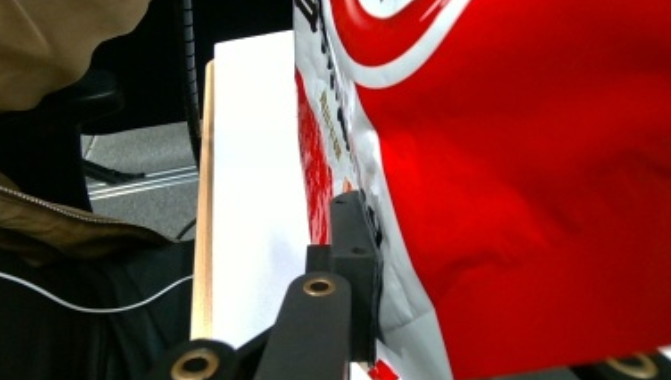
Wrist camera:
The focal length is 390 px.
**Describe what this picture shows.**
A black gripper is next to a shiny red and white package, with a white surface edged in light wood behind it and dark clothing and a grey floor to the left.

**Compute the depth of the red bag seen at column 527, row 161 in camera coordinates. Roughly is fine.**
5 cm from the camera.

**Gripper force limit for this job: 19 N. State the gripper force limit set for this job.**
19 N

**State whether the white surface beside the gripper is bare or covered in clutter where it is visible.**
Mostly bare

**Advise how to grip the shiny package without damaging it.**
Grip it gently by its edge, because the thin wrapping could crumple or tear if squeezed hard.

